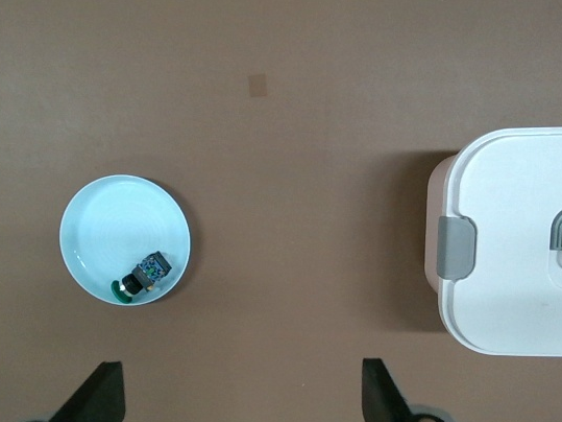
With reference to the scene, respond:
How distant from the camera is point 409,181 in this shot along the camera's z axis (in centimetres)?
56.2

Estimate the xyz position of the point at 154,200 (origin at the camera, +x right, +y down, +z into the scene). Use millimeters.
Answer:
(-178, -15, 565)

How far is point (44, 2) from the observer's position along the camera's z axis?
1.768 ft

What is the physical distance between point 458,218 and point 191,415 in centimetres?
47.8

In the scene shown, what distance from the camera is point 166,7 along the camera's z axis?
1.766 ft

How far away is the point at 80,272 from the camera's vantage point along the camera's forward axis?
57.0cm

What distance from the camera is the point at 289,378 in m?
0.597

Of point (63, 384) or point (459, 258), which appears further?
point (63, 384)

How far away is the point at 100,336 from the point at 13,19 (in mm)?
463

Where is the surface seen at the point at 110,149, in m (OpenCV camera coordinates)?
(-0.240, -0.086, 0.561)

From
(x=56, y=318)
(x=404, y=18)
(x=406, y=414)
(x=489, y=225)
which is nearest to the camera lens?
(x=406, y=414)

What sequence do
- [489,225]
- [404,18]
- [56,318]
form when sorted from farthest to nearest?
1. [56,318]
2. [404,18]
3. [489,225]

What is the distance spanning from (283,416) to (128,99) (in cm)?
51.2

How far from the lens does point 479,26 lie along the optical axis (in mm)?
538

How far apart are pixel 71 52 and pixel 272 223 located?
0.362 m

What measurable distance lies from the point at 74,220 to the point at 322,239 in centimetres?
35.2

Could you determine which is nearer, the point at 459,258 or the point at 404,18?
the point at 459,258

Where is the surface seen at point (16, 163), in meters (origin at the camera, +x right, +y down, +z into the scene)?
(-0.378, -0.068, 0.564)

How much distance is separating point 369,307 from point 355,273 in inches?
2.18

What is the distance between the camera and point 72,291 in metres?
0.585

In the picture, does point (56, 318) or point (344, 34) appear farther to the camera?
point (56, 318)

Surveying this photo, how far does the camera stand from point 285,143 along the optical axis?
558 mm

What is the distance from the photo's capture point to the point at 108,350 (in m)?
0.595
